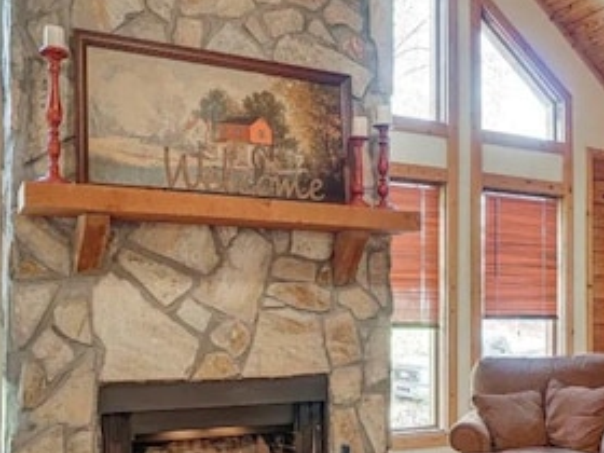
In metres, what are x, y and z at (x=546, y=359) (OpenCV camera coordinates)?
(1.40, 0.76, 4.15)

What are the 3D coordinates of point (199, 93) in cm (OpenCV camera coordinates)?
(-46, -60, 361)

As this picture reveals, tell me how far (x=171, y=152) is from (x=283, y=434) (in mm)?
1490

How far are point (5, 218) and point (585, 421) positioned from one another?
2.97 m

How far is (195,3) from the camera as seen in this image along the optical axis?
373cm

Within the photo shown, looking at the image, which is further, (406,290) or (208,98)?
(406,290)

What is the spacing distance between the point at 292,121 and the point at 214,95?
1.28 feet

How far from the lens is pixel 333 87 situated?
3910mm

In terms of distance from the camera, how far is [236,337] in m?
3.58

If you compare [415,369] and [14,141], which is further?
[415,369]

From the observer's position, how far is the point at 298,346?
3697mm

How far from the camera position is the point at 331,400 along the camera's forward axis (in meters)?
3.72

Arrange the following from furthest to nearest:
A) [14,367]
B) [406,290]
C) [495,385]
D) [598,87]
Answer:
[598,87] > [406,290] > [495,385] > [14,367]

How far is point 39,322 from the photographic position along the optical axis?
129 inches

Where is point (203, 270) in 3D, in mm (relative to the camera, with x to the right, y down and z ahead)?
(-452, 214, 3567)

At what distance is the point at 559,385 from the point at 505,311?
1284 mm

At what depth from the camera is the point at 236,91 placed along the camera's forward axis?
3.69m

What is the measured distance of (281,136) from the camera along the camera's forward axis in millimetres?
3720

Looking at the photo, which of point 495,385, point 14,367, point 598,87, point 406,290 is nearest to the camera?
point 14,367

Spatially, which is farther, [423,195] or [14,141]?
[423,195]

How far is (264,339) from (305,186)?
2.52ft

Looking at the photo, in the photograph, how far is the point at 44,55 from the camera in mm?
3181

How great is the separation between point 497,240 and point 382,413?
77.3 inches
